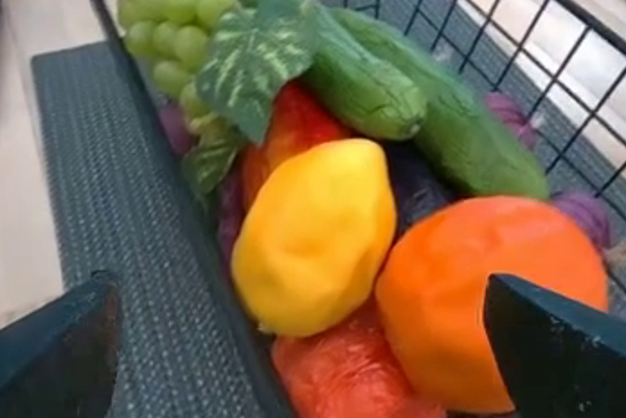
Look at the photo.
Leave the leftmost of the two items and take the other. Which one gets taken, the lemon or the orange at pixel column 452, row 299? Format: JSON
=> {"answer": "the orange"}
Sliding the lemon toward the orange at pixel column 452, row 299? Push it right or left, as the camera sees it? Format: JSON
=> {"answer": "right"}
